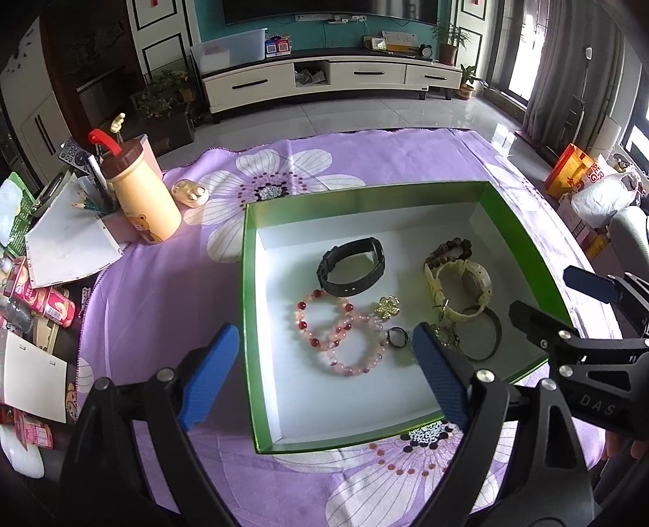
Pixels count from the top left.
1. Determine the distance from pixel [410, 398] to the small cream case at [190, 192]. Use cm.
Approximately 38.8 cm.
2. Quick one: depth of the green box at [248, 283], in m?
Estimated at 0.188 m.
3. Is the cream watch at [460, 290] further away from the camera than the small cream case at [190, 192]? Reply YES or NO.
NO
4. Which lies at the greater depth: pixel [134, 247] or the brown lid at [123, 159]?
Looks like pixel [134, 247].
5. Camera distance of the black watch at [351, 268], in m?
It's about 0.267 m away.
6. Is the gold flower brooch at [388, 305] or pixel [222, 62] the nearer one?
The gold flower brooch at [388, 305].
